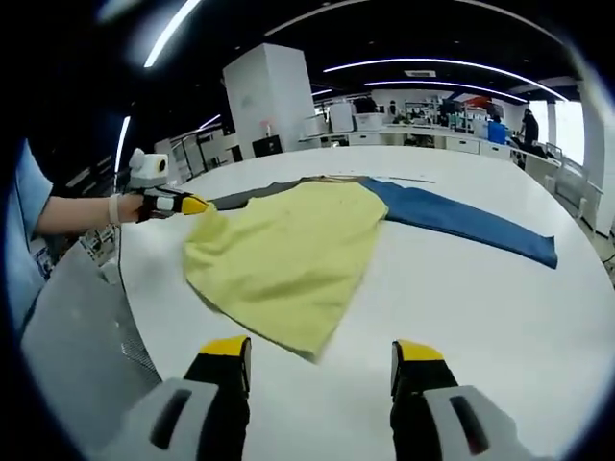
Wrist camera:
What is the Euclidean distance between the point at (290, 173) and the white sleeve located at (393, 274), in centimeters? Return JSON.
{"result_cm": null}
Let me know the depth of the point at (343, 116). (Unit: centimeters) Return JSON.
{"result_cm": 213.0}
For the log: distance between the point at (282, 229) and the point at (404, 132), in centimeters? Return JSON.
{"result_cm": 236.1}
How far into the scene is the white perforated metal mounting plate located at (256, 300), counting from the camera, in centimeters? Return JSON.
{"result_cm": null}
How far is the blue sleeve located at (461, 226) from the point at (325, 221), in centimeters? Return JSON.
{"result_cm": 20.8}
